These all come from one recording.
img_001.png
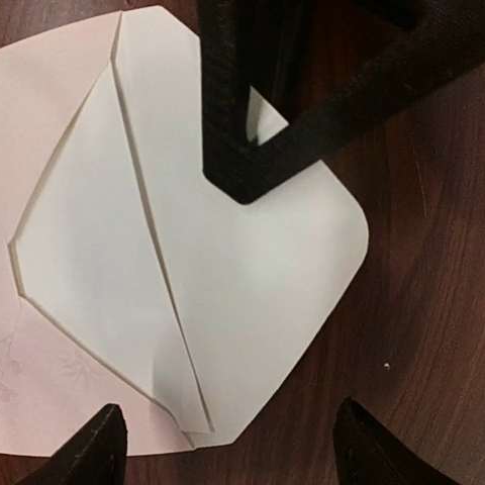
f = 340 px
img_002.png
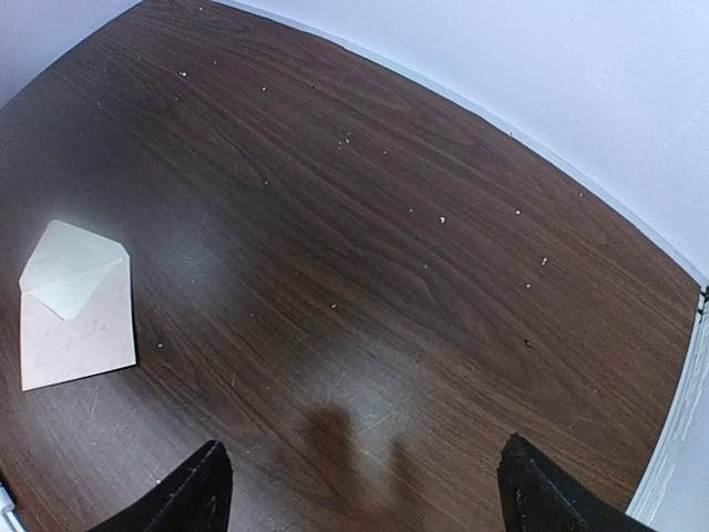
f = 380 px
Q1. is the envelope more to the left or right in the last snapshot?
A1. left

